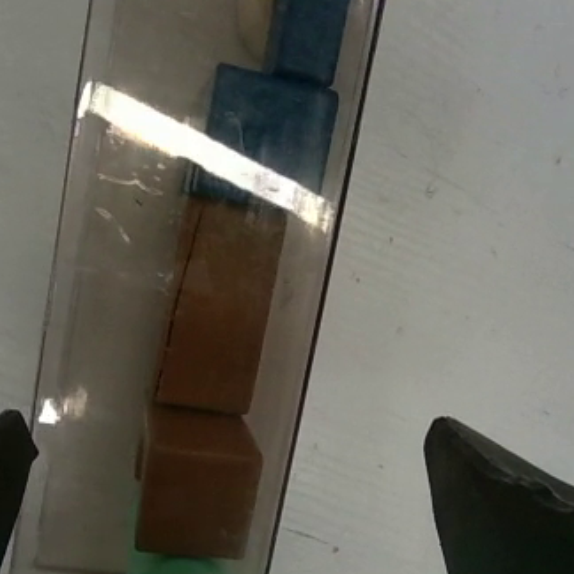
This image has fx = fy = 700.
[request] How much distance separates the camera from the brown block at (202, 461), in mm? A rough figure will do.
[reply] Close to 175 mm.
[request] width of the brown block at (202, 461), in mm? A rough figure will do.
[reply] Roughly 29 mm.
